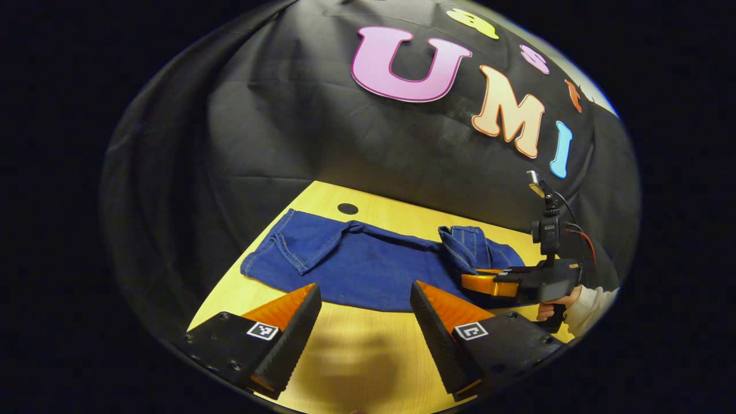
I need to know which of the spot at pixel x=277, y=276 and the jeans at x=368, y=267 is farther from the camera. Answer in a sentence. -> The farther one is the jeans at x=368, y=267.
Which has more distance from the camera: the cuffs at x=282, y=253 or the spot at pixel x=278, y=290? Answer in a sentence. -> The cuffs at x=282, y=253 is deeper.
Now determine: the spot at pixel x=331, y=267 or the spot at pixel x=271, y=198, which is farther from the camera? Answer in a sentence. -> The farther one is the spot at pixel x=271, y=198.
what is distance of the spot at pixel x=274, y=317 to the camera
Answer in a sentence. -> It's about 8.0cm away.
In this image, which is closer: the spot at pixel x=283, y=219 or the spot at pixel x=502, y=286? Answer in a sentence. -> The spot at pixel x=502, y=286 is closer to the camera.
